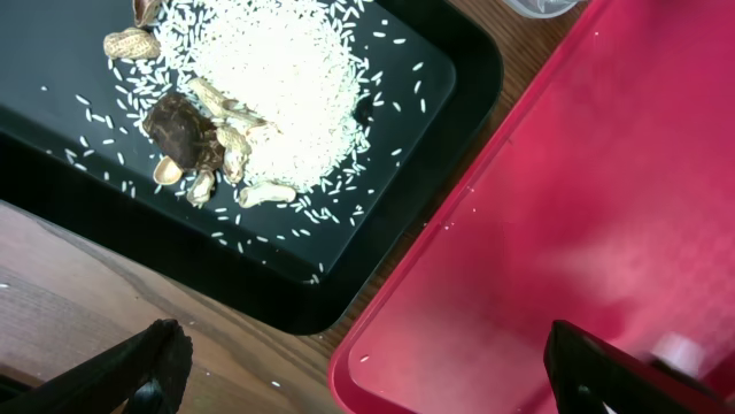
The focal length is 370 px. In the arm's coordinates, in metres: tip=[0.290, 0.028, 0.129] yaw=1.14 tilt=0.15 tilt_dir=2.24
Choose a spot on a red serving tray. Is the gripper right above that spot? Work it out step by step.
Red serving tray: at (578, 234)
Going straight down, the gripper lands at: (351, 191)
Error right in the picture ≈ 0.151 m
Error up in the picture ≈ -0.032 m
Picture right, in the arm's axes = (cos(yaw), sin(yaw)) = (cos(1.14), sin(1.14)) = (0.418, 0.909)
Picture up, in the arm's axes = (-sin(yaw), cos(yaw)) = (-0.909, 0.418)
Move = error right · picture right + error up · picture up = 0.151 · (0.418, 0.909) + (-0.032) · (-0.909, 0.418) = (0.092, 0.124) m
New position = tip + move = (0.290, 0.028) + (0.092, 0.124) = (0.382, 0.152) m
Length of the move = √(0.092² + 0.124²) = 0.154 m
Lined up (within 0.02 m)? 0.154 ≥ 0.02, so no
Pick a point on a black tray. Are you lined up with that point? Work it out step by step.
Black tray: at (141, 228)
Going straight down, the gripper lands at: (351, 191)
Error right in the picture ≈ -0.120 m
Error up in the picture ≈ -0.018 m
Picture right, in the arm's axes = (cos(yaw), sin(yaw)) = (cos(1.14), sin(1.14)) = (0.418, 0.909)
Picture up, in the arm's axes = (-sin(yaw), cos(yaw)) = (-0.909, 0.418)
Move = error right · picture right + error up · picture up = -0.120 · (0.418, 0.909) + (-0.018) · (-0.909, 0.418) = (-0.034, -0.117) m
New position = tip + move = (0.290, 0.028) + (-0.034, -0.117) = (0.256, -0.089) m
Length of the move = √((-0.034)² + (-0.117)²) = 0.122 m
Lined up (within 0.02 m)? 0.122 ≥ 0.02, so no
